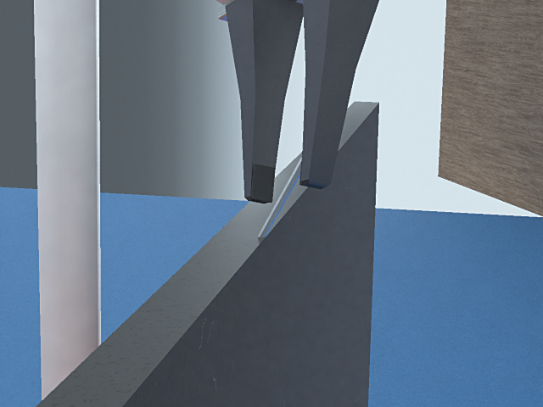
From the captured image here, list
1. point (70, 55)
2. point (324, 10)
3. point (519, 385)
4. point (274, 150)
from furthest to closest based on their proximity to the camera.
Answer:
point (519, 385) > point (70, 55) > point (274, 150) > point (324, 10)

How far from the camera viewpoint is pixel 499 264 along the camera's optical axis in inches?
168.34

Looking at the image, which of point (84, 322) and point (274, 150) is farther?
point (84, 322)

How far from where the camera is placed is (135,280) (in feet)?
13.02

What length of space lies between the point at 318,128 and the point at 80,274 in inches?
14.68

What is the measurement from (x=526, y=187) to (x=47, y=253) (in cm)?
470.2

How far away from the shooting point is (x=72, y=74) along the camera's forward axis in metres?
0.71

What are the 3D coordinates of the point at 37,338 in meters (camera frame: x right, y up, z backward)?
(-0.695, -0.402, -3.329)

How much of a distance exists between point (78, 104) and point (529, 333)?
2928 millimetres

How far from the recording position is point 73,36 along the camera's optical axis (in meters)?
0.70

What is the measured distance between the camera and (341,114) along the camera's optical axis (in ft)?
1.34

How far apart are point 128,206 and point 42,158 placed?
176.86 inches

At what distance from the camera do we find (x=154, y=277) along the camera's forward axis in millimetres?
4006

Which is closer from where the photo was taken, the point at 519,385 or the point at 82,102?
the point at 82,102

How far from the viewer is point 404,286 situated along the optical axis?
155.65 inches

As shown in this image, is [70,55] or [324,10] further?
[70,55]

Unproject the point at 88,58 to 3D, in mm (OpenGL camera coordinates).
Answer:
(-117, 92, -714)

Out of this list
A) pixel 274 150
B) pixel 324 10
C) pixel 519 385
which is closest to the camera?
pixel 324 10

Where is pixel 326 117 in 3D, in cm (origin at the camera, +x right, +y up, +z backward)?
(2.0, 3.1, -40.7)

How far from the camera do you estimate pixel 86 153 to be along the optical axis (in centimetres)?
72.6

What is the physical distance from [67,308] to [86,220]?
0.198 feet

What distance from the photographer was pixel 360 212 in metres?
0.80

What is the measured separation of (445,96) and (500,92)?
0.56 m
